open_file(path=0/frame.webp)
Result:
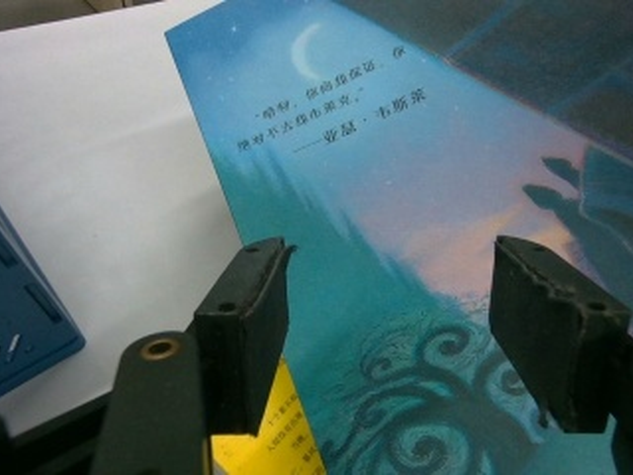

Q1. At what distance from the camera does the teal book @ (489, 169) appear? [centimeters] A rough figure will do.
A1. 14

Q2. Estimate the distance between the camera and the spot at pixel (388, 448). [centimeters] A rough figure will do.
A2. 13

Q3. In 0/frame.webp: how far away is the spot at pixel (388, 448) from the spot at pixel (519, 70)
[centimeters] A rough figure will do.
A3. 13

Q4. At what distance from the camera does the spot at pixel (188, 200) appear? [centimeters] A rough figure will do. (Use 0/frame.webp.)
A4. 23

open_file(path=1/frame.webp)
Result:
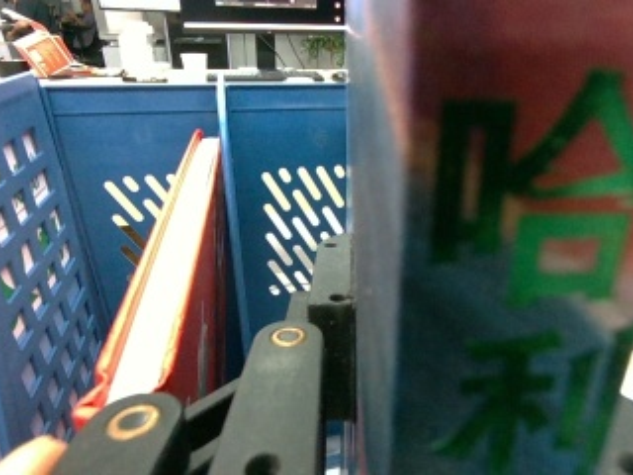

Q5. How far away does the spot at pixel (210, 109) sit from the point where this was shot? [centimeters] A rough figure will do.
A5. 23

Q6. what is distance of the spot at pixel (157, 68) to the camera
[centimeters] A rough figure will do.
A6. 157

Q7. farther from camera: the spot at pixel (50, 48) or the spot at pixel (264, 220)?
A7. spot at pixel (50, 48)

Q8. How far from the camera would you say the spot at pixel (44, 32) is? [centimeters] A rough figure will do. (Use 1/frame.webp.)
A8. 151

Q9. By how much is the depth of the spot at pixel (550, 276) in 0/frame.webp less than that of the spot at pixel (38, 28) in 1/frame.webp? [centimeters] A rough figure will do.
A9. 149

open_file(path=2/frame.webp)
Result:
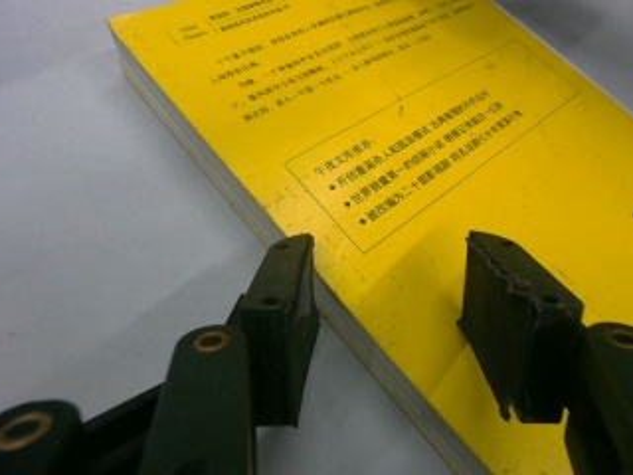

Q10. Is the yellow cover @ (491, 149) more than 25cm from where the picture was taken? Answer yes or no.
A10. No

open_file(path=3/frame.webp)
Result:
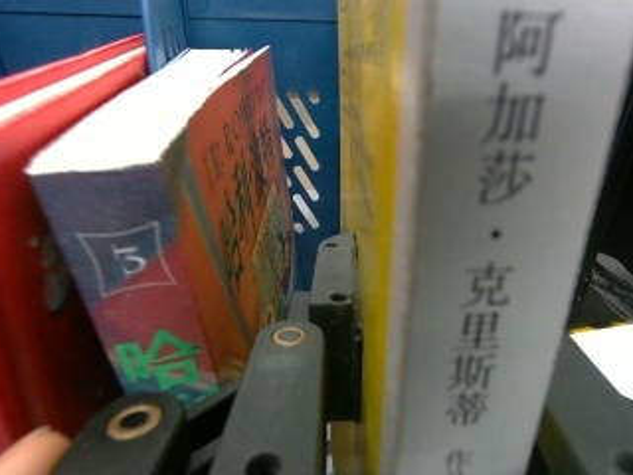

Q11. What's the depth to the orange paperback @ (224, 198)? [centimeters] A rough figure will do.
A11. 10

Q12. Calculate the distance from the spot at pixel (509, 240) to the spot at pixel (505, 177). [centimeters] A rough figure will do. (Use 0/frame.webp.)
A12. 6

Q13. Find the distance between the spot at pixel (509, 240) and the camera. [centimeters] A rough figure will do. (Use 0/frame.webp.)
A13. 9

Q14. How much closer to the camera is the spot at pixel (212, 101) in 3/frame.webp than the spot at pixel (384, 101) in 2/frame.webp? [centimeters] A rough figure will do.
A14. 6

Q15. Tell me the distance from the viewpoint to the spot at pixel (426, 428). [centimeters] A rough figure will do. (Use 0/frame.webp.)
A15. 13

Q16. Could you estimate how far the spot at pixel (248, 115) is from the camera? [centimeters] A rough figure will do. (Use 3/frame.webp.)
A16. 14

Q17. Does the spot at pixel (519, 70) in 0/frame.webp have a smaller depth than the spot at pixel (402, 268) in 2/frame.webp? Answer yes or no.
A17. No

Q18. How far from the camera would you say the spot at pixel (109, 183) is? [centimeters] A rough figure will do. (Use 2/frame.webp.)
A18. 13

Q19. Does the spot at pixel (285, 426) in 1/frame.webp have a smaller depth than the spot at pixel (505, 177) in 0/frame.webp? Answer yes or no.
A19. Yes

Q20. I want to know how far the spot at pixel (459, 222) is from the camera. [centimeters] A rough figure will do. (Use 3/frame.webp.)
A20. 4

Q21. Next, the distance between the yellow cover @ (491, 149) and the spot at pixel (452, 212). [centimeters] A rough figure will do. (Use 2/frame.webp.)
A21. 3

